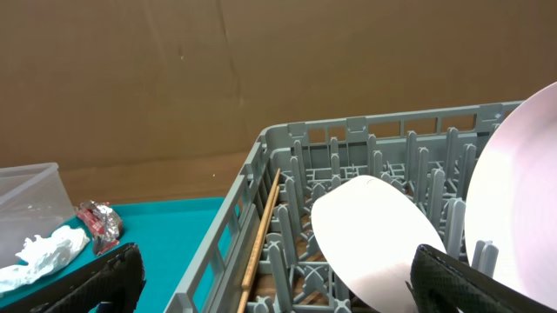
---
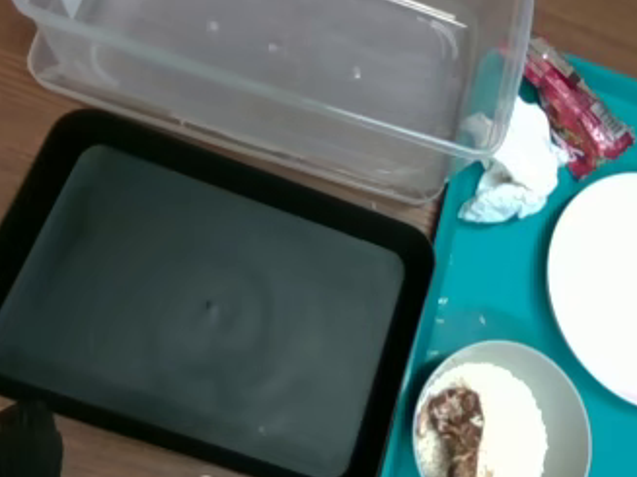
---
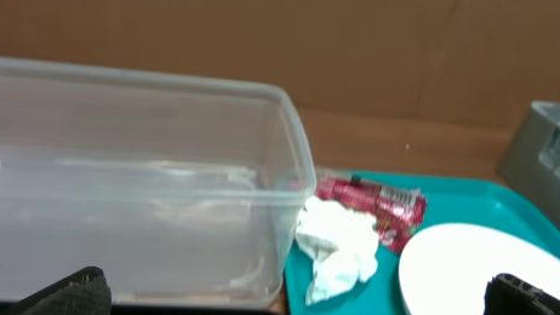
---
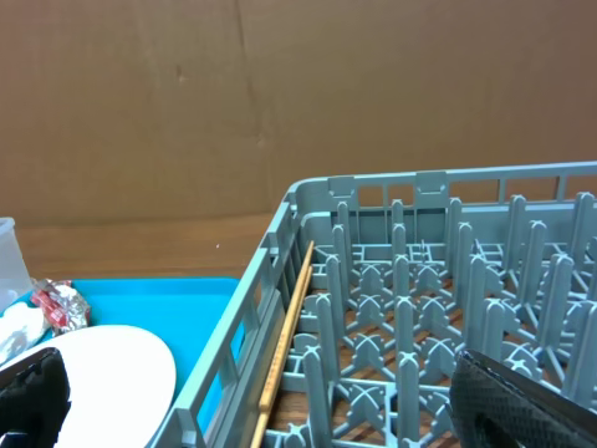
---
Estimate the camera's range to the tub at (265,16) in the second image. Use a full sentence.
The tub at (265,16) in the second image is at a depth of 19.8 inches.

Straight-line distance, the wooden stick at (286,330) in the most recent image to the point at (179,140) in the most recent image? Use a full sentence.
The Euclidean distance from the wooden stick at (286,330) in the most recent image to the point at (179,140) in the most recent image measures 15.2 inches.

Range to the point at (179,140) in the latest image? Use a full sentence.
The camera's distance to the point at (179,140) in the latest image comes out to 23.9 inches.

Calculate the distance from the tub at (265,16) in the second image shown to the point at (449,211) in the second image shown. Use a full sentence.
The 3D distance between the tub at (265,16) in the second image shown and the point at (449,211) in the second image shown comes to 8.4 inches.

